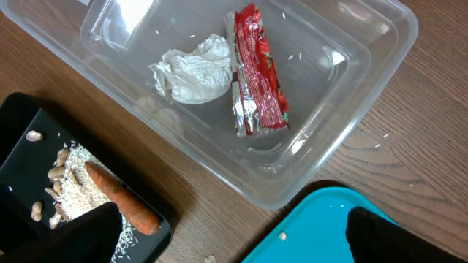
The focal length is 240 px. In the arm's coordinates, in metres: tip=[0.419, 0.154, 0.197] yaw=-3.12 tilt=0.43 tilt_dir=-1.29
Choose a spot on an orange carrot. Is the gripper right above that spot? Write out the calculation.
Orange carrot: pixel (142, 218)
Spot straight below the gripper: (252, 153)
Offset right in the image ~ -0.133 m
Offset up in the image ~ -0.079 m
Image right, in the arm's axes = (cos(yaw), sin(yaw)) = (cos(-3.12), sin(-3.12)) = (-1.000, -0.022)
Image up, in the arm's axes = (-sin(yaw), cos(yaw)) = (0.022, -1.000)
Move = offset right * image right + offset up * image up = -0.133 * (-1.000, -0.022) + (-0.079) * (0.022, -1.000) = (0.131, 0.082) m
Target = tip + move = (0.419, 0.154) + (0.131, 0.082) = (0.550, 0.236) m
Length of the move = sqrt(0.131**2 + 0.082**2) = 0.155 m
Lined up (within 0.02 m)? 0.155 >= 0.02, so no
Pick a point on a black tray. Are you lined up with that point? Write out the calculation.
Black tray: pixel (26, 164)
Spot straight below the gripper: (252, 153)
Offset right in the image ~ -0.321 m
Offset up in the image ~ -0.024 m
Image right, in the arm's axes = (cos(yaw), sin(yaw)) = (cos(-3.12), sin(-3.12)) = (-1.000, -0.022)
Image up, in the arm's axes = (-sin(yaw), cos(yaw)) = (0.022, -1.000)
Move = offset right * image right + offset up * image up = -0.321 * (-1.000, -0.022) + (-0.024) * (0.022, -1.000) = (0.320, 0.031) m
Target = tip + move = (0.419, 0.154) + (0.320, 0.031) = (0.739, 0.185) m
Length of the move = sqrt(0.320**2 + 0.031**2) = 0.321 m
Lined up (within 0.02 m)? 0.321 >= 0.02, so no
